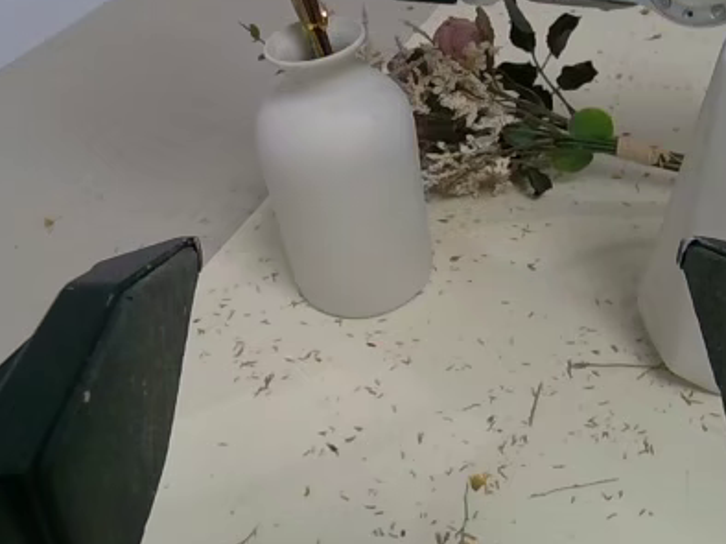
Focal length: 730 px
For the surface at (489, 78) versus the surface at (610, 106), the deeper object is the surface at (610, 106).
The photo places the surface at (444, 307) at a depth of 35.9 cm.
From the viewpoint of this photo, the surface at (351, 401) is 32.6 cm away.
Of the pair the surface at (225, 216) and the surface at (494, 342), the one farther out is the surface at (225, 216).
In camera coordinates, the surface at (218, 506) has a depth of 29.8 cm.
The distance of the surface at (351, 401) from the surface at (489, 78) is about 18.2 cm.
